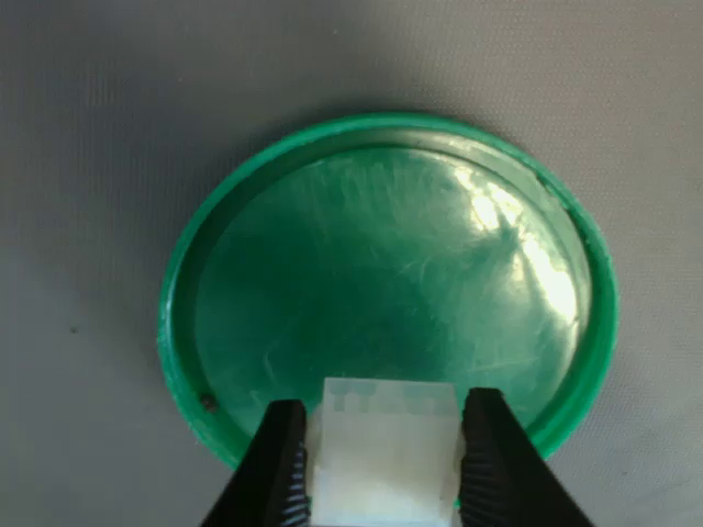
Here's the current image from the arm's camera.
The distance between the lens and the surface at (x=386, y=278) is 14.1 cm.
From where the picture was taken, the surface at (x=398, y=183) is about 13.3 cm away.
Taking depth into account, the surface at (x=388, y=318) and the surface at (x=271, y=164) are 4.2 cm apart.
Straight-line distance, the surface at (x=386, y=278) to the surface at (x=269, y=292): 2.5 cm.
From the viewpoint of this photo, the surface at (x=271, y=164) is 13.0 cm away.
The camera is separated from the surface at (x=388, y=318) by 14.5 cm.
A straight line from the surface at (x=465, y=391) to the surface at (x=492, y=223) would be 4.0 cm long.
